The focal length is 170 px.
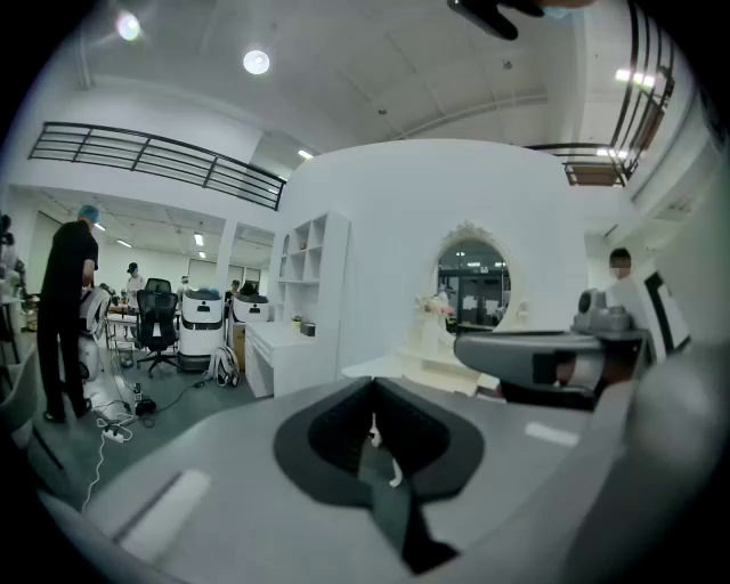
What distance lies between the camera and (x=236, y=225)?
8.307 ft

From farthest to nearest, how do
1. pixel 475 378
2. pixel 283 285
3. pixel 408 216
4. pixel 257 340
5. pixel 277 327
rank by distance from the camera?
pixel 283 285 → pixel 277 327 → pixel 257 340 → pixel 408 216 → pixel 475 378

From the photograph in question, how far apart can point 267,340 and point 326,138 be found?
4.627 m

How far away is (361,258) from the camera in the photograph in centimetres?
141.1

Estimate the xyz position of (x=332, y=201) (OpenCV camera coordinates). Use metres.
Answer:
(-0.412, -1.024, 1.792)

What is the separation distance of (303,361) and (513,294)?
1435 millimetres

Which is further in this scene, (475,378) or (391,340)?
(391,340)

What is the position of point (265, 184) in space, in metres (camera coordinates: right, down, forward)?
(-2.132, -2.215, 2.883)

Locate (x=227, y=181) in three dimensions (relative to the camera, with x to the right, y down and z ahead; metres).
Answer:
(-2.624, -2.043, 2.330)

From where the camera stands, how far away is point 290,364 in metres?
1.159

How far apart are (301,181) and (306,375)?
9.651 feet

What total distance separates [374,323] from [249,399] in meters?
1.578

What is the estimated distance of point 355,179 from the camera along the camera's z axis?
1.570m

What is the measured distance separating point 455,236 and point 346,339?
1.145m

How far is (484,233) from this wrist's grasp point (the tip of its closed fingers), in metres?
0.982

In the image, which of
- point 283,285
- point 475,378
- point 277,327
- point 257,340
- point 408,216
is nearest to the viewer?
point 475,378

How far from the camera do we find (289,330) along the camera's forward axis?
155.8cm

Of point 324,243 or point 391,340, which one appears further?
point 324,243

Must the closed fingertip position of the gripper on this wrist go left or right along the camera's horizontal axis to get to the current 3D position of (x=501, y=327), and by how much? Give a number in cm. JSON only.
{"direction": "right", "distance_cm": 63.9}

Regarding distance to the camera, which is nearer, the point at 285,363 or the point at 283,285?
the point at 285,363

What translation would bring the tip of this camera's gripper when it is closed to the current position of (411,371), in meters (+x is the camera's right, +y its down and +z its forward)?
(0.208, 0.355, 0.712)

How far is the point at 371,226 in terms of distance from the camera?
4.472 feet

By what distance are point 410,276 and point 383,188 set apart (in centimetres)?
80.3

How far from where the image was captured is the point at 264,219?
2883 millimetres

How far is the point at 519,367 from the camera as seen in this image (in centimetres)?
7.7

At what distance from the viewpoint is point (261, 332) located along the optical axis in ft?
4.447

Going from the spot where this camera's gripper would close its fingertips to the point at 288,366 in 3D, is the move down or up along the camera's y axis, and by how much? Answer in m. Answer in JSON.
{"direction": "down", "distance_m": 0.503}
